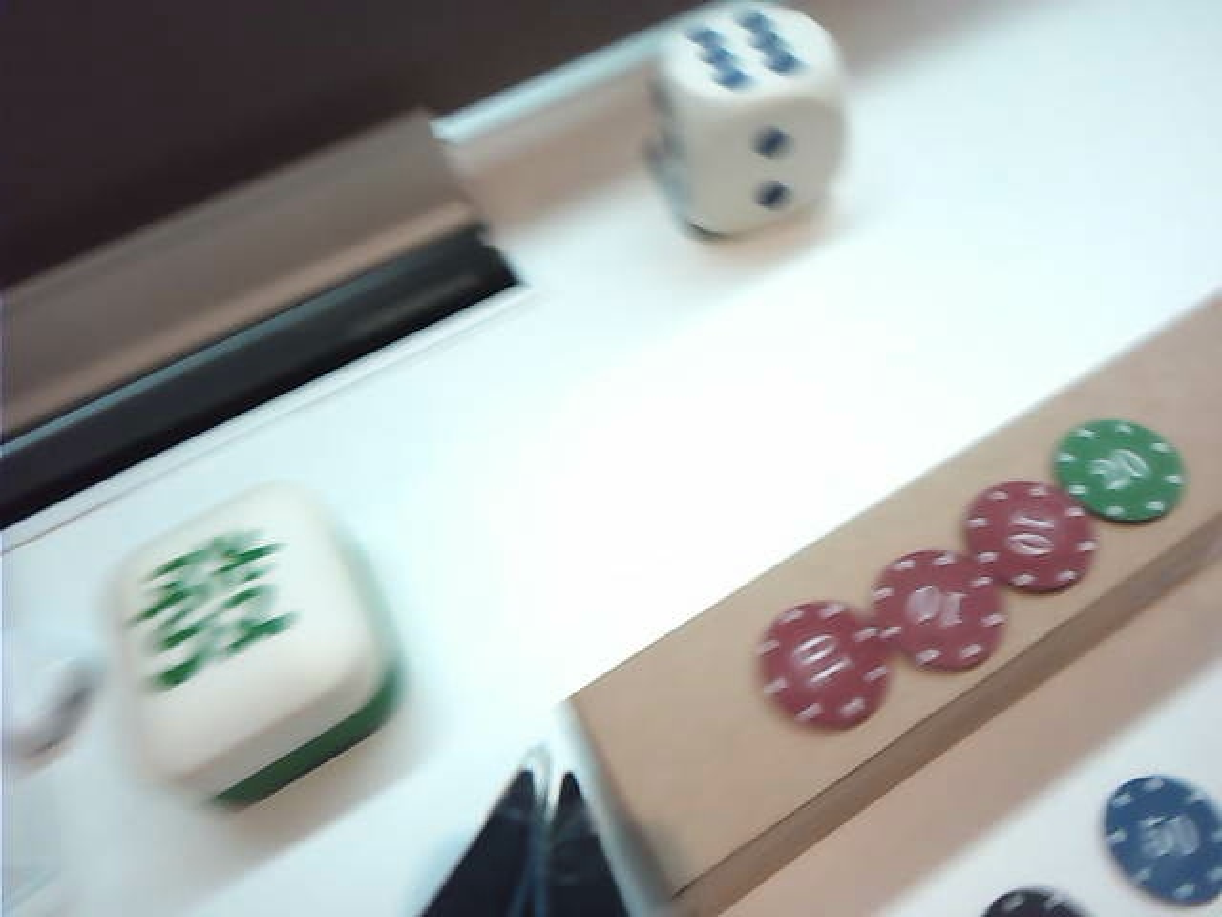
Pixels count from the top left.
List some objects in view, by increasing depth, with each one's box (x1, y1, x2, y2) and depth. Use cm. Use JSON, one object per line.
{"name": "brown cardboard box", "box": [573, 300, 1222, 913], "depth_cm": 24.5}
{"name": "red poker chip", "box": [756, 602, 890, 728], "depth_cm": 25.9}
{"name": "red poker chip", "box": [873, 550, 1006, 671], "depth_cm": 26.3}
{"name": "red poker chip", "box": [966, 481, 1098, 592], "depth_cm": 27.2}
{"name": "green poker chip", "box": [1054, 418, 1186, 522], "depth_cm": 28.0}
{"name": "blue poker chip", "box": [1104, 776, 1222, 906], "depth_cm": 28.1}
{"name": "white die", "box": [655, 4, 846, 235], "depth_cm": 40.1}

